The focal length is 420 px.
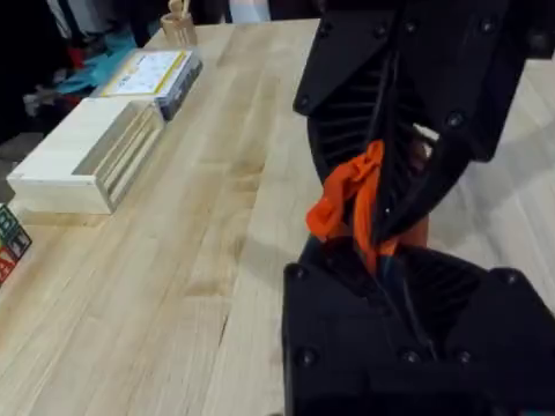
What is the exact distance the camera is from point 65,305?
40.4 cm

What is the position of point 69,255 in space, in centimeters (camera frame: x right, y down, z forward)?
(-22.2, 5.1, 45.1)

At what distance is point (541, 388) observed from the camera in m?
0.10

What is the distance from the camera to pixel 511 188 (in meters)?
0.45

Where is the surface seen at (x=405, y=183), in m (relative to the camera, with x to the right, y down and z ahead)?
(0.054, -0.010, 0.177)

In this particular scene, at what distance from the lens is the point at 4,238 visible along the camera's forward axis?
0.43m

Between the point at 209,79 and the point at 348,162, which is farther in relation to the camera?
the point at 209,79

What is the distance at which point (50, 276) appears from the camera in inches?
17.02

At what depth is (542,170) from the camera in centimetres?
46.9

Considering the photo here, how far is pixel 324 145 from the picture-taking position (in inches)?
7.96

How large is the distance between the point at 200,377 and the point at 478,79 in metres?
0.29

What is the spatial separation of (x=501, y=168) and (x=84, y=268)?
1.536 feet

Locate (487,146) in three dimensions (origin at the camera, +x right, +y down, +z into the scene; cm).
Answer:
(7.8, -2.3, 15.6)

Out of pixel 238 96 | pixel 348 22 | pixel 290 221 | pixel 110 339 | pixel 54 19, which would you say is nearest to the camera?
pixel 348 22

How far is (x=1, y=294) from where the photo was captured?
16.62 inches

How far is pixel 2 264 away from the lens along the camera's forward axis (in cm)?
43.2

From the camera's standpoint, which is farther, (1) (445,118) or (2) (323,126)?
(2) (323,126)

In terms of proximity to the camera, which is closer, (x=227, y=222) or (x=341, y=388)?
(x=341, y=388)

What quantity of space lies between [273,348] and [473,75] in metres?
0.27

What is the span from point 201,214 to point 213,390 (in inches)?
8.04

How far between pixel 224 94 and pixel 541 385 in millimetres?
638

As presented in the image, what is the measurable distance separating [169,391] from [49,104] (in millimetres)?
2436

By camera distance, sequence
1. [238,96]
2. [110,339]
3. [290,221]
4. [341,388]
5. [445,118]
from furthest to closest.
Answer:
[238,96] → [290,221] → [110,339] → [445,118] → [341,388]
